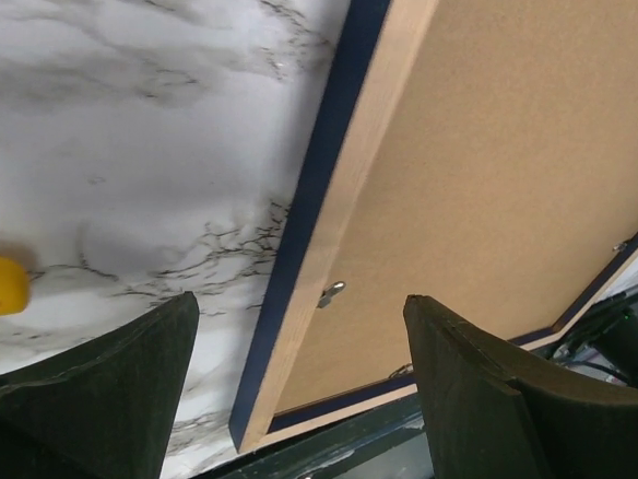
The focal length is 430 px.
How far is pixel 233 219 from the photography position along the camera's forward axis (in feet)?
0.513

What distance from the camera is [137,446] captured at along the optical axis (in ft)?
0.320

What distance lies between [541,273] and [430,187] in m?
0.180

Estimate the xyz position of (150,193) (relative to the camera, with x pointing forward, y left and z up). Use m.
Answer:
(0.135, 0.053, 0.014)

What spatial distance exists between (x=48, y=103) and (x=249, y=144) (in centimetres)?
5.6

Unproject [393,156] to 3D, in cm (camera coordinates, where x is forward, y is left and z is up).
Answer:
(16.5, -2.9, 3.2)

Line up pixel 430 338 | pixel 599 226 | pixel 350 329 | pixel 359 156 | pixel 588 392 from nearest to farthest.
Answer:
pixel 588 392 < pixel 430 338 < pixel 359 156 < pixel 350 329 < pixel 599 226

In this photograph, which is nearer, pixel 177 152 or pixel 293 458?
pixel 177 152

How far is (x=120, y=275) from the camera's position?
149mm

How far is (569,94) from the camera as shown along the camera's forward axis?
19.5cm

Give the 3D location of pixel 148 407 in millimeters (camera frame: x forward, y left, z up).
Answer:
(104, 42, -41)

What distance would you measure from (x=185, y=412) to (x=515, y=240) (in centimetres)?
21.7

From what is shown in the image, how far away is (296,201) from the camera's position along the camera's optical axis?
16.1 centimetres

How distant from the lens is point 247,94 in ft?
0.421

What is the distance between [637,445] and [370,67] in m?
0.105

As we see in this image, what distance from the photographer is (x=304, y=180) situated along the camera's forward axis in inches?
6.12

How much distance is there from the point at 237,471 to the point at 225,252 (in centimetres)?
23.4

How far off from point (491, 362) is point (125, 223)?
114 millimetres

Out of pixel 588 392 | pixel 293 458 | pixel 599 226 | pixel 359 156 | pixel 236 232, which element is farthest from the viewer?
pixel 293 458

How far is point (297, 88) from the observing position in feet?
0.442

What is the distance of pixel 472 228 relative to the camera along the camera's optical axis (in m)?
0.227

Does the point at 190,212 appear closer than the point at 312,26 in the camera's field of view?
No
